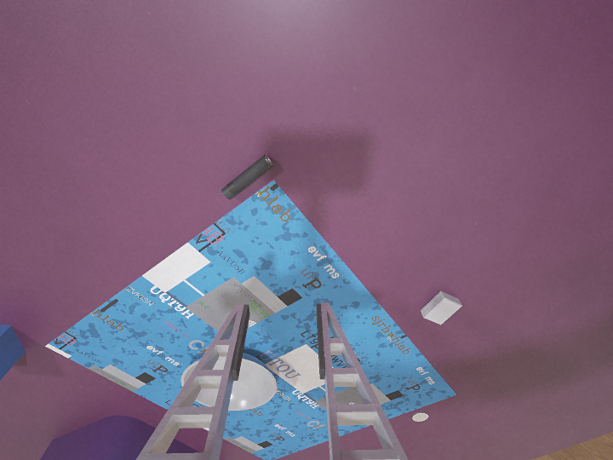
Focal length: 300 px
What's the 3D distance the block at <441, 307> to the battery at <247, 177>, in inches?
8.8 in.
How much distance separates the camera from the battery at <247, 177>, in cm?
21.7 cm.
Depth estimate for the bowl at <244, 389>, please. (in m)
0.364 m.
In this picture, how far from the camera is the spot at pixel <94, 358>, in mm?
341 mm.
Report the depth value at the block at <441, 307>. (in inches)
11.4 in.
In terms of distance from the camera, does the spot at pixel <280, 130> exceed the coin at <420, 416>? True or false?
False.
